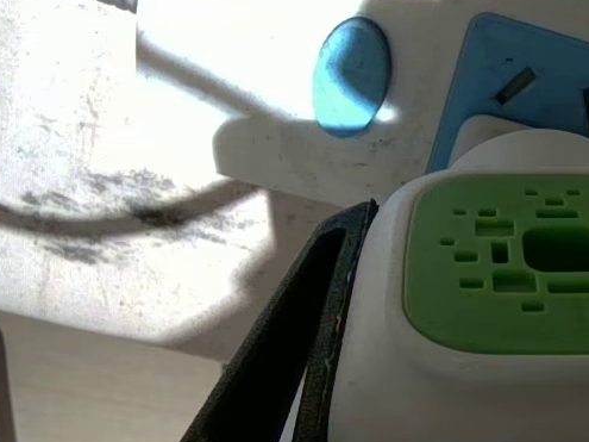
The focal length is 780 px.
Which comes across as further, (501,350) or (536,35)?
(536,35)

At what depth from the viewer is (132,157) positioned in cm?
16.9

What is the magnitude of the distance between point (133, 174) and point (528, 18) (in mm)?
88

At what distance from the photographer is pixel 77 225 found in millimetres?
179

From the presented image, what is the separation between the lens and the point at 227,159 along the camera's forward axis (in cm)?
15.2

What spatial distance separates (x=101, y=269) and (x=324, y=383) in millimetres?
108

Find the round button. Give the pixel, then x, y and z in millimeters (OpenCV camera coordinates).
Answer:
(350, 60), at (10, -27, 135)

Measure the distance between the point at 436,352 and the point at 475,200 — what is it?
0.94 inches

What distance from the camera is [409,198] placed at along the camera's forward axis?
3.69 inches

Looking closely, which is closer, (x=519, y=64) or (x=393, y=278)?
(x=393, y=278)

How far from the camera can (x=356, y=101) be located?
0.450ft

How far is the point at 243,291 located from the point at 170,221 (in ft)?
0.073

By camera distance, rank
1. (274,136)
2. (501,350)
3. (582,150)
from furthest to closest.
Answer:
(274,136), (582,150), (501,350)

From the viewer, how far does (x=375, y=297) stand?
82mm

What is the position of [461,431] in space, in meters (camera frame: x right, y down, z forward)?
(0.015, 0.019, 0.068)

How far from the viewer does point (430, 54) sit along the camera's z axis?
129 mm

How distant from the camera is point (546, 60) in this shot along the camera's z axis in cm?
12.2

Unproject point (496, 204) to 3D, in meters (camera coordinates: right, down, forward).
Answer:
(0.024, -0.002, 0.088)
